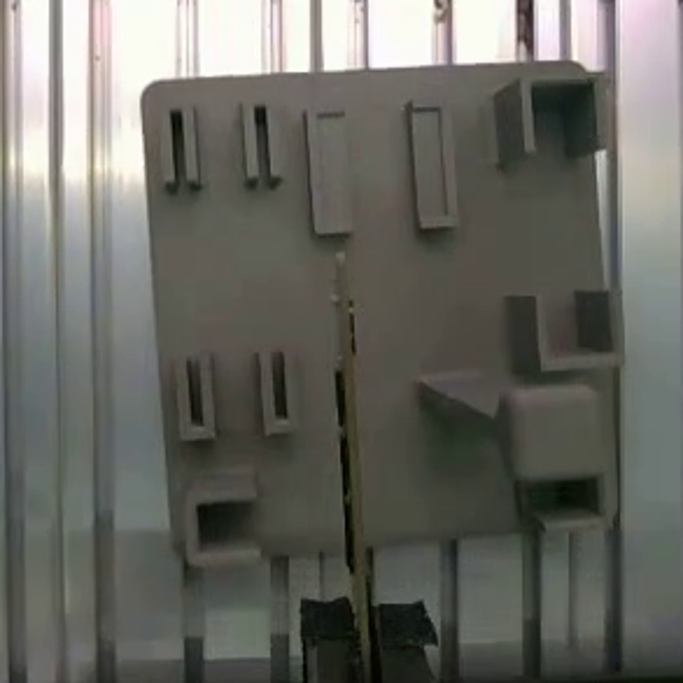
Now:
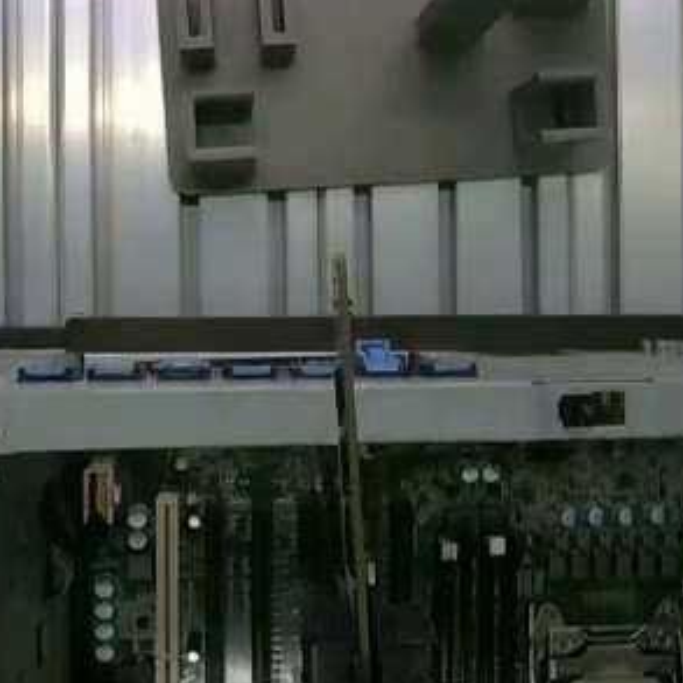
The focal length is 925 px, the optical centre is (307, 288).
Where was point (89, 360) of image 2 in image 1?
out of view
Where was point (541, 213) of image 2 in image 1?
[543, 564]
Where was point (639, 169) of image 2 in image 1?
[641, 522]
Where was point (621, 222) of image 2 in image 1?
[622, 576]
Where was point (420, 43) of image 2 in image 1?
[422, 404]
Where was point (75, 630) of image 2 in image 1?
out of view
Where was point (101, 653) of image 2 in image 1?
out of view
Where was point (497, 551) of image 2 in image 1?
out of view
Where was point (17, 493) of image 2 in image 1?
out of view
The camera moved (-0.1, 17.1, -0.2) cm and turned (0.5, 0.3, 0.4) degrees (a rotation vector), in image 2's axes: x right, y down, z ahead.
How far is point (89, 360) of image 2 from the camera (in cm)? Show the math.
In image 1: out of view, so can't triangulate
Depth by eye: about 39.5 cm
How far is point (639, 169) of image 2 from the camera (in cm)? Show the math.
In image 1: (641, 522)
Lens distortion: small
With the camera's turn undone = (641, 522) rotated by (-0.5, -0.3, -0.4) degrees = (638, 528)
Parallax in y = 528 - 169 = 359 px
Pixels from centre = 528 - 288 = 240 px
Depth = (focal length * move down - pixels from centre * move ahead) / parallax = (925 * 17.1 - 240 * (-0.2)) / 359 = (15817.5 - (-48)) / 359 = 15865.5 / 359 = 44.2 cm
